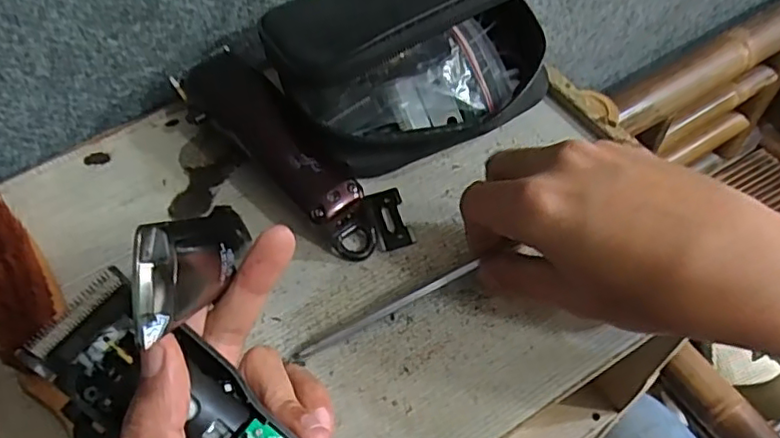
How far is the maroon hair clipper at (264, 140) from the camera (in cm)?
37.3
